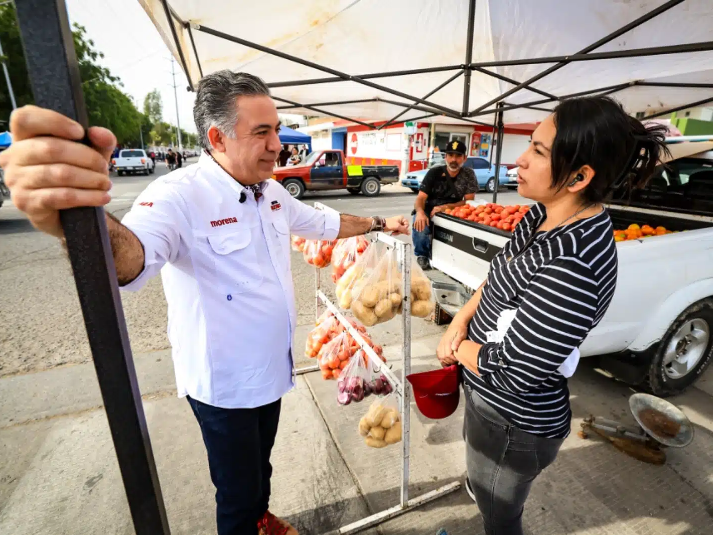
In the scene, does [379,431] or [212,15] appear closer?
[379,431]

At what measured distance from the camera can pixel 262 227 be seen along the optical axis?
154cm

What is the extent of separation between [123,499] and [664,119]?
96.1 feet

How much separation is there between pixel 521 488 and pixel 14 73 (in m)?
27.0

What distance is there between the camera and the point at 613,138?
1142mm

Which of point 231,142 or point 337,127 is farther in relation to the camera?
point 337,127

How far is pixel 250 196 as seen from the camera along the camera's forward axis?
4.99ft

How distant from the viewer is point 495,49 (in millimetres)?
3280

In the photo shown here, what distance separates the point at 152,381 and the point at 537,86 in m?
4.83

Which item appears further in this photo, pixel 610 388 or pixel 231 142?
pixel 610 388

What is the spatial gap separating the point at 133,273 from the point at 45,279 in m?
5.98

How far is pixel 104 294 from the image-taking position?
68cm

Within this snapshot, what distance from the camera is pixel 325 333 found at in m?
2.93

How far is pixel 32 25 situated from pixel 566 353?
139cm

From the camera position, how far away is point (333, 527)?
2.08 meters

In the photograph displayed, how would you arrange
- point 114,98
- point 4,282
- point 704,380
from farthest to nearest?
point 114,98, point 4,282, point 704,380

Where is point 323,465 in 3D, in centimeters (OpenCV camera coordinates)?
(-21, 128, 248)

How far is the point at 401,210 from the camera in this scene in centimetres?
1206

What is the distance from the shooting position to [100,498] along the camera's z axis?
2223 millimetres

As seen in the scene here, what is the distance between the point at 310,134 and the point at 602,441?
3461cm

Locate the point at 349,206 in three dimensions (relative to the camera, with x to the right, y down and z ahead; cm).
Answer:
(-21, -209, 1295)

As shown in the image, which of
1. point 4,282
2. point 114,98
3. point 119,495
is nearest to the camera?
point 119,495

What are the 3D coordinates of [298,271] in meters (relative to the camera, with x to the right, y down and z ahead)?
(-0.94, 0.07, 6.20)
